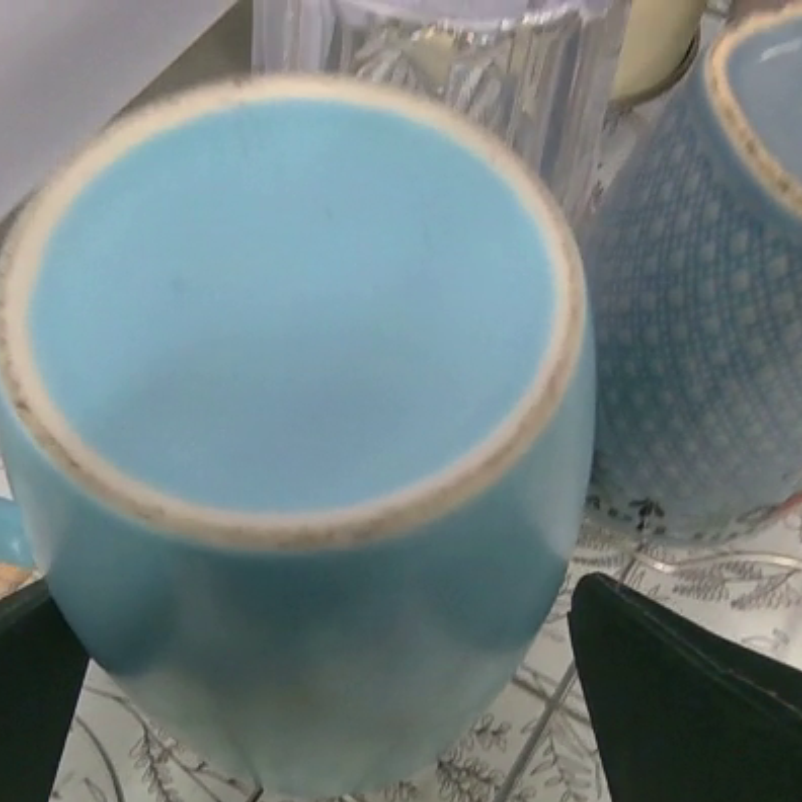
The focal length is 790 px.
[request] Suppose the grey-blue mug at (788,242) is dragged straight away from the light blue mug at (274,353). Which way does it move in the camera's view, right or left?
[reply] right
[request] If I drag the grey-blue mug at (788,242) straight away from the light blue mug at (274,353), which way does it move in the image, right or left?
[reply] right
